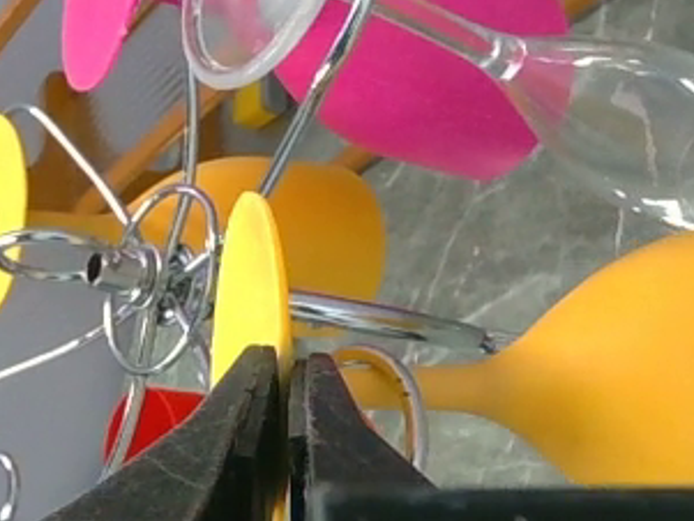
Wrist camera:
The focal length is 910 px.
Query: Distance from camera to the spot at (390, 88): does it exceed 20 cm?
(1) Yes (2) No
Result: 1
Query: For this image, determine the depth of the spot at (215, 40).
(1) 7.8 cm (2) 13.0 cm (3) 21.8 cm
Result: 3
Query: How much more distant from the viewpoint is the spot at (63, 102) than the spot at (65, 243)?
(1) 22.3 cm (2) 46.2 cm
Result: 2
